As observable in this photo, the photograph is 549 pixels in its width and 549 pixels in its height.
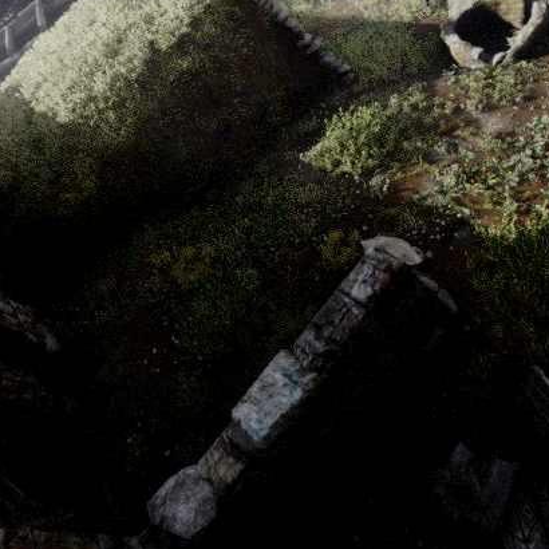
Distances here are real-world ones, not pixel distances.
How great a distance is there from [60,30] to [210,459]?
12.9 meters

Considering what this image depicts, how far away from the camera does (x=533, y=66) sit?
28.1ft

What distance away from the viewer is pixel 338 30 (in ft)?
39.9

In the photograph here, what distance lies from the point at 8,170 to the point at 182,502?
880cm

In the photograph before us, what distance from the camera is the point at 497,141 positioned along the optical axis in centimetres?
758

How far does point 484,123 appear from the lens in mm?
8101

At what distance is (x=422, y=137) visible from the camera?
26.7 ft

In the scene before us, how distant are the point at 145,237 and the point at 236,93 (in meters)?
3.74

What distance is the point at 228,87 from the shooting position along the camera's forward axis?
8.95 metres

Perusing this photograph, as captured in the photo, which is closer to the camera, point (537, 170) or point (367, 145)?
point (537, 170)

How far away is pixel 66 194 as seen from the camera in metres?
8.47

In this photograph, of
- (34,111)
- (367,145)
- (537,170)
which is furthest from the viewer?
(34,111)

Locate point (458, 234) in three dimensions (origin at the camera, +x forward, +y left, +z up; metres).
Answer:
(6.78, -2.86, 0.65)

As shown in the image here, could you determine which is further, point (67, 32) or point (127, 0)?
point (67, 32)

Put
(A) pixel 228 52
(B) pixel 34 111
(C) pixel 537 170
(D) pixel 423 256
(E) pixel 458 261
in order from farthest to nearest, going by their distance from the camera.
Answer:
(B) pixel 34 111, (A) pixel 228 52, (C) pixel 537 170, (E) pixel 458 261, (D) pixel 423 256

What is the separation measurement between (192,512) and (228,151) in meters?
7.12

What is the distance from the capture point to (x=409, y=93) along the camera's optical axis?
30.7ft

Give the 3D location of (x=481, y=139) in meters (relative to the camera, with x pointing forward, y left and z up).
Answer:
(7.88, -3.83, 2.53)

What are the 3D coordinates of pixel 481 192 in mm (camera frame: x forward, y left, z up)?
(7092, -3392, 1387)

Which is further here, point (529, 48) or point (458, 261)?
point (529, 48)

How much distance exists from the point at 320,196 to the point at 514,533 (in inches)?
218

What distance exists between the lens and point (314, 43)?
379 inches

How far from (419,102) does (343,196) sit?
290 cm
